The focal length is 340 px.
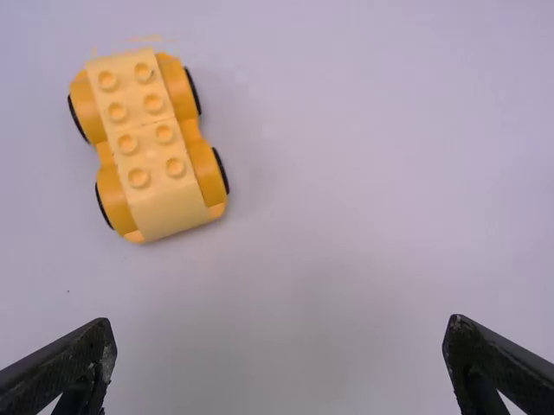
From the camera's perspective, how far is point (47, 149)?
0.597ft

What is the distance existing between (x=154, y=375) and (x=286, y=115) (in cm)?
16.2

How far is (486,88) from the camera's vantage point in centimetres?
23.6

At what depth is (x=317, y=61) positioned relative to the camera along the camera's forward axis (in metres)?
0.218

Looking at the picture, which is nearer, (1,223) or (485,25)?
(1,223)

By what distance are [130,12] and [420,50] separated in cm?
19.0

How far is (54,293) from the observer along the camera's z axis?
17.0 centimetres

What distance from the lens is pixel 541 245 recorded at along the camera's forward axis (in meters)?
0.220

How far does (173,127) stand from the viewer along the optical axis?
156 millimetres

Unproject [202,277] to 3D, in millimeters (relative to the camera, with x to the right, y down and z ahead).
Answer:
(-41, 36, 182)

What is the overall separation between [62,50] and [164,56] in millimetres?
71

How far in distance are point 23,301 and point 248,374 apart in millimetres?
119

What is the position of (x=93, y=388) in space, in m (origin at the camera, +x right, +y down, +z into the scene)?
(-0.047, 0.045, 0.085)

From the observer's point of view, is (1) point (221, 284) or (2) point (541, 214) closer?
(1) point (221, 284)

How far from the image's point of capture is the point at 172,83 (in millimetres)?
167

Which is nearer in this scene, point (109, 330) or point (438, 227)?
point (109, 330)

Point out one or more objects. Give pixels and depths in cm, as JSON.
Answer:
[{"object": "yellow toy car", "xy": [154, 156], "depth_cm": 15.1}]

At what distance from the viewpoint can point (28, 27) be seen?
192 millimetres
